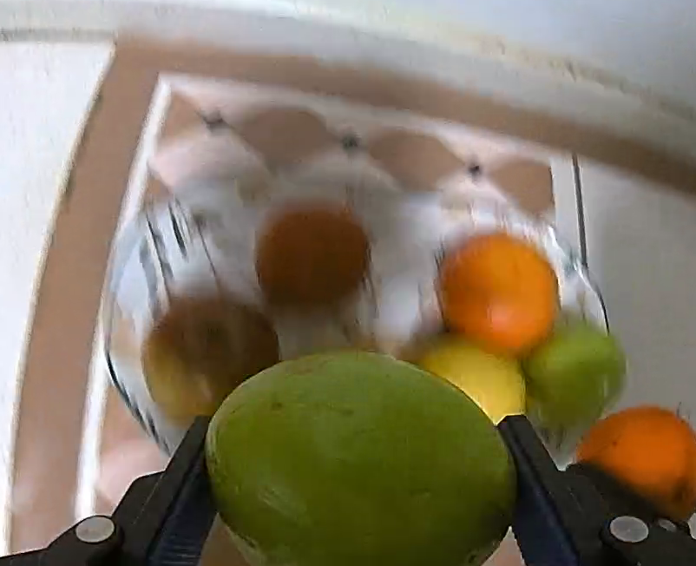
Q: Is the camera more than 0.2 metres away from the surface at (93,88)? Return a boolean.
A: true
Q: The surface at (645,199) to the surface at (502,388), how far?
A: Taking depth into account, the surface at (645,199) and the surface at (502,388) are 0.243 metres apart.
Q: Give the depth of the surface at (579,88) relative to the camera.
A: In camera coordinates, the surface at (579,88) has a depth of 0.339 metres.
